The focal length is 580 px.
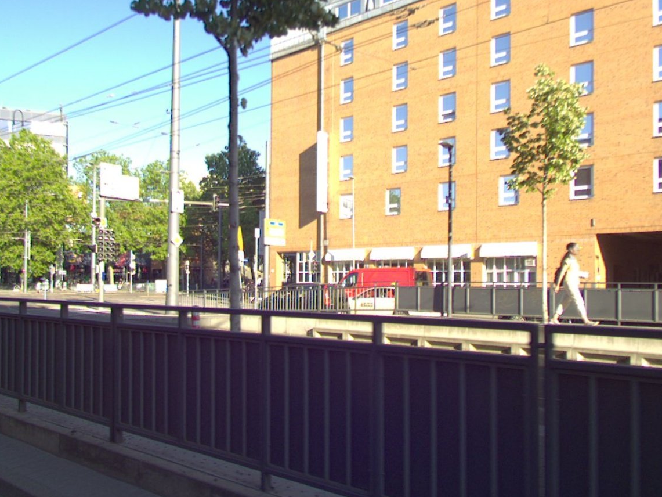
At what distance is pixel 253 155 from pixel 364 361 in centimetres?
6776

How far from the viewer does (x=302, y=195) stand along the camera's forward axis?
1776 inches

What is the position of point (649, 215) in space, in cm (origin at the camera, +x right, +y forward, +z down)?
(1592, 3141, -159)

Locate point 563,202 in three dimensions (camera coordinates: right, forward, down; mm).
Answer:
(12690, 33811, -2408)

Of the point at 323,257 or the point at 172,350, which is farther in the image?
the point at 323,257

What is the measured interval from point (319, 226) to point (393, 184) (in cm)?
683

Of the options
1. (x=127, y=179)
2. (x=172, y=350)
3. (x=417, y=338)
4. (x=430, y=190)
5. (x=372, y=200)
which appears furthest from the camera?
(x=372, y=200)

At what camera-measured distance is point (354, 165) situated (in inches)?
1660

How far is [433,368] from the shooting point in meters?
9.68

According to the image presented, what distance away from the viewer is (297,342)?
14561 millimetres

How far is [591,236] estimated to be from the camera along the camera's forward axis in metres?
32.9

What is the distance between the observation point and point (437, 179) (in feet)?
126

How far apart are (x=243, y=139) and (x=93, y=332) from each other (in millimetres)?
12657

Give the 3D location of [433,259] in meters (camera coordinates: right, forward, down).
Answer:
(6.43, 38.03, 0.71)

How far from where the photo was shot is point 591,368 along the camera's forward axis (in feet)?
33.1

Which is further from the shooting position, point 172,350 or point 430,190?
point 430,190

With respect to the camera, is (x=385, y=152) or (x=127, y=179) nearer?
(x=127, y=179)

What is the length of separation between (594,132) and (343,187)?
16301 millimetres

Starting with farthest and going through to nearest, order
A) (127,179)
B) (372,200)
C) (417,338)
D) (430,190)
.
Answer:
1. (372,200)
2. (430,190)
3. (127,179)
4. (417,338)

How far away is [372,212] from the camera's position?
41.1m

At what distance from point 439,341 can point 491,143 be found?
26.3 metres

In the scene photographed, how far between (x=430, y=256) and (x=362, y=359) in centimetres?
2806

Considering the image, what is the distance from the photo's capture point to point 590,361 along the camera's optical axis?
10.9 metres
